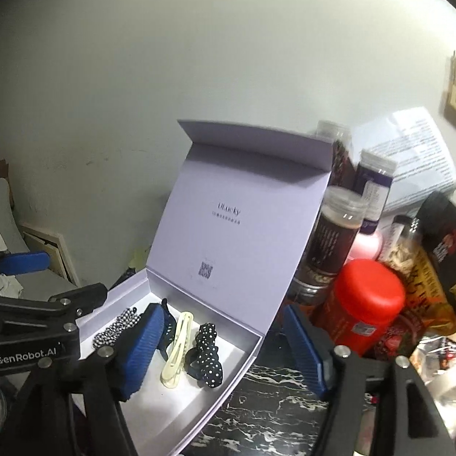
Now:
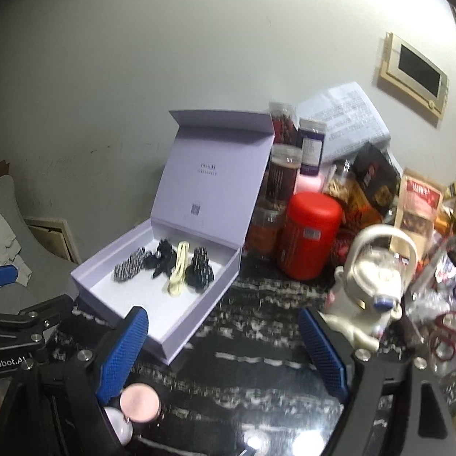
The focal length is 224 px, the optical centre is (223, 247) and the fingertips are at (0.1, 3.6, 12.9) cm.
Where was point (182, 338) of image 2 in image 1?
[173, 449]
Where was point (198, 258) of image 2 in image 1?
[204, 340]
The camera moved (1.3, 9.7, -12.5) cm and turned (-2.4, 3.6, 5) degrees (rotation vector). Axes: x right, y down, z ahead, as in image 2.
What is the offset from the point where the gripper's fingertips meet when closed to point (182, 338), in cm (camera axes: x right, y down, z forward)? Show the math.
In image 1: (173, 449)
Lens distortion: too large to triangulate
Estimated depth ≈ 29.3 cm
Right of the camera ≈ -5.8 cm
Down from the camera ≈ 12.8 cm
Offset = (right, down, depth) - fingertips = (-5.8, 12.8, 29.3) - (0.1, 3.6, 12.9) = (-5.9, 9.2, 16.4) cm
Between the fingers? no
